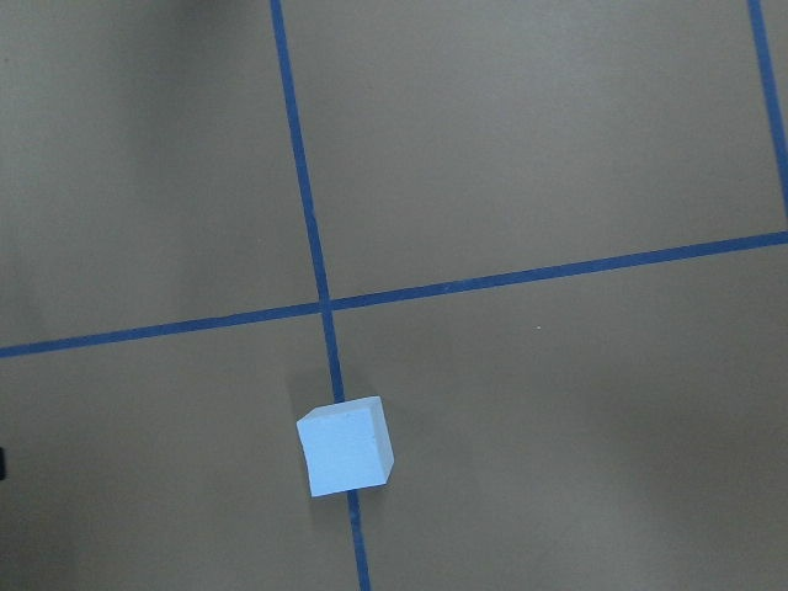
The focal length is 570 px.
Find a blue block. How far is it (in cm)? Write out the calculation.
Pixel: (346, 442)
Opposite edges: (304, 455), (388, 437)
Size in pixels = sqrt((388 - 304)^2 + (455 - 437)^2) = 86 px
Physical size: about 7.1 cm
Distance from the camera = focal length * physical size / size in pixels = 570 * 7.1 / 86 = 47.1 cm
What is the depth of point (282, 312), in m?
0.513
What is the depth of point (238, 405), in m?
0.518
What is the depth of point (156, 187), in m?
0.532
